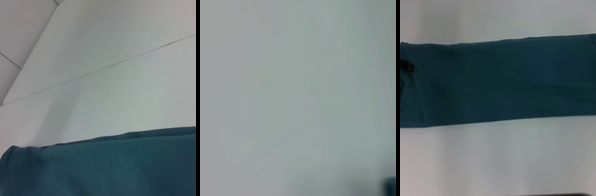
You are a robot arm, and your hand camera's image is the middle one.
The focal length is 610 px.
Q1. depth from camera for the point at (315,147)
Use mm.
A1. 244 millimeters.

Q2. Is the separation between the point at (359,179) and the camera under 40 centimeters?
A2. Yes.

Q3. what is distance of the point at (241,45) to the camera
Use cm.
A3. 26.1 centimeters.

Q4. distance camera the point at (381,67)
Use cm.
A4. 26.8 centimeters.

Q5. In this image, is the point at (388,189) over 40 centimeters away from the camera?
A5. No.

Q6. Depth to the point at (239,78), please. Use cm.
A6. 25.3 centimeters.

